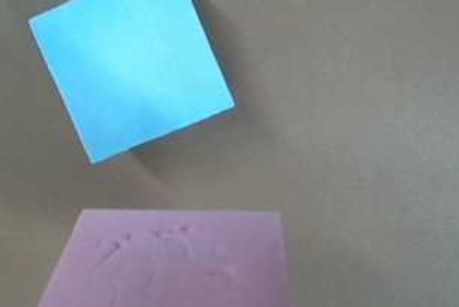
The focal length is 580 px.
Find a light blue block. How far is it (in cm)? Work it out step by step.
Pixel: (129, 56)
Edges: (60, 90), (202, 30)
Span in pixels = sqrt((202 - 60)^2 + (90 - 30)^2) = 154 px
Real span ≈ 5.8 cm
Depth = focal length * real span / span in pixels = 580 * 5.8 / 154 = 21.8 cm
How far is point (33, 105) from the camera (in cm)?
27.9
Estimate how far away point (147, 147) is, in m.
0.283
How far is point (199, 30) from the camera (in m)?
0.217
